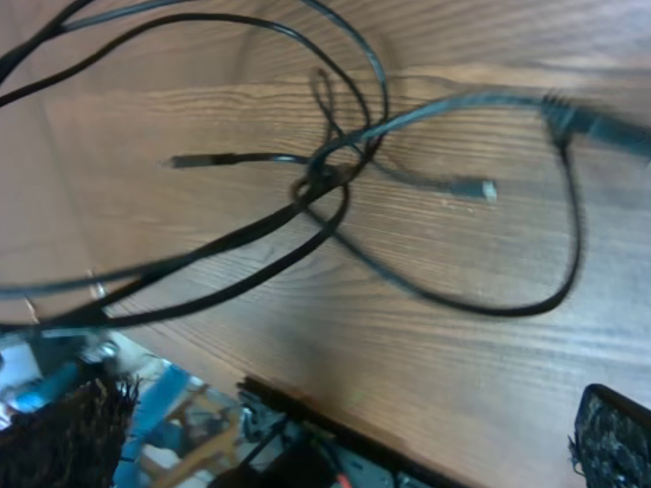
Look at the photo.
**What's the depth of point (x=462, y=248) in this frame? Report lengths in inches. Just the number.**
12.9

**What's the depth of point (x=359, y=235) in this frame? Report lengths in inches. Just the number.**
15.4

**What's the depth of point (x=273, y=198) in this frame? Report lengths in inches. Just the number.**
17.8

**What's the depth of point (x=316, y=145) in this frame? Report lengths in inches. Just the number.**
15.3

**What's the depth of point (x=117, y=259) in this frame? Report lengths in inches. Just the number.**
30.3

**What's the depth of point (x=285, y=363) in this frame? Report lengths in inches. Just the number.**
21.3

**30 inches: is point (x=280, y=109) farther than that from the camera?**
No.

**How far is point (x=280, y=109) from point (x=462, y=248)? Report lengths in inches. Just the number.**
7.9

